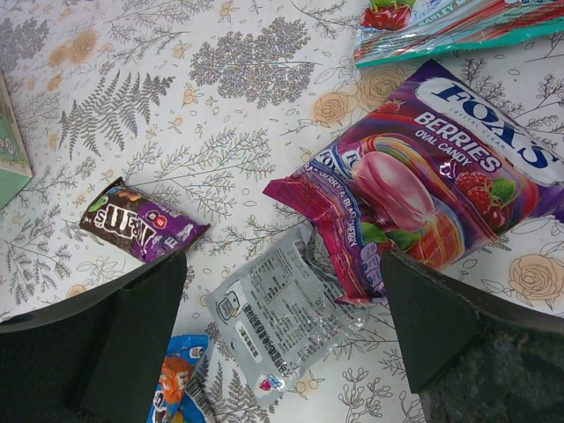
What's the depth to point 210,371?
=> Approximately 25.2 centimetres
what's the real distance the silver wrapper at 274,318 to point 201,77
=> Approximately 23.3 centimetres
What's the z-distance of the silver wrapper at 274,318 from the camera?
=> Approximately 23.2 centimetres
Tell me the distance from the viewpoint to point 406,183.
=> Approximately 18.5 centimetres
